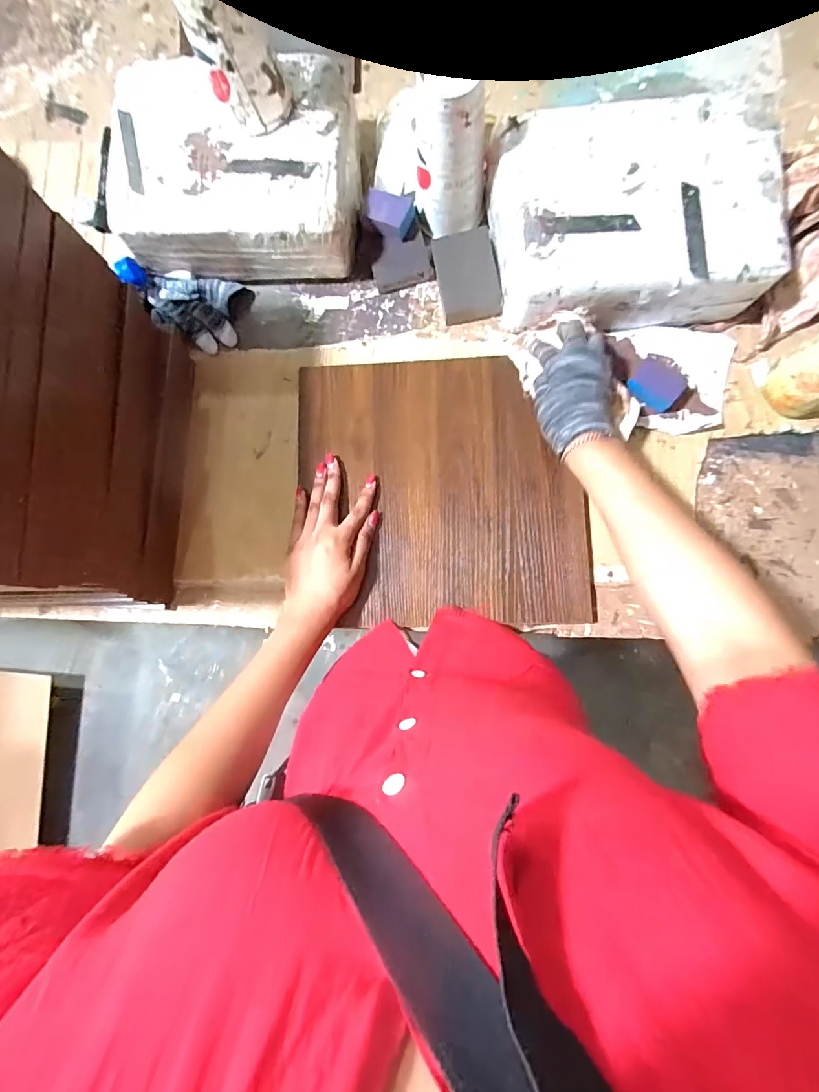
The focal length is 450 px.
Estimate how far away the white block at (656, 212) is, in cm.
48.5
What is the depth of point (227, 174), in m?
0.473
